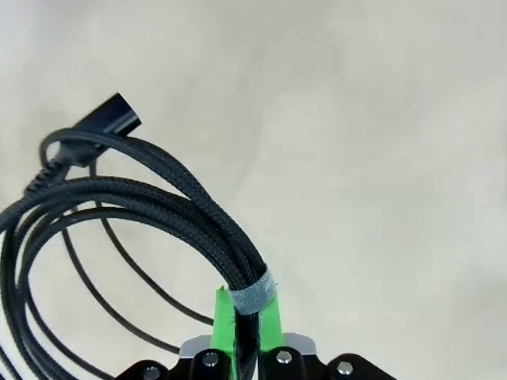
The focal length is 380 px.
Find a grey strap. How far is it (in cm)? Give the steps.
Location: (250, 299)
Edges: (234, 306), (276, 283)
Size in the image = sqrt((276 - 234)**2 + (306 - 283)**2) = 48 px
Physical size ~ 1.7 cm
Depth = focal length * physical size / size in the image = 380 * 1.7 / 48 = 13.5 cm
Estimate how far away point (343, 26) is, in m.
0.264
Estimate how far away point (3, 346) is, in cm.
35.3
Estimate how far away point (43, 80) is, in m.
0.273
